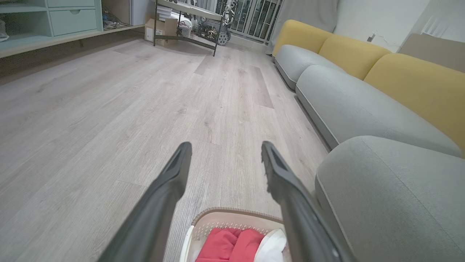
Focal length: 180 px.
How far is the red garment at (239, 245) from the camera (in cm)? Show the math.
Actual size ≈ 14.1 cm
Edges: (203, 245), (259, 245)
Size in the image = 259 − 203 = 56 px
Distance from the camera = focal length × actual size / size in the image = 180 × 14.1 / 56 = 45.3 cm
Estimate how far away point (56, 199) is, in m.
0.51
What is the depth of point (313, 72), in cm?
158.8
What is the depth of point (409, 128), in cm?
79.6
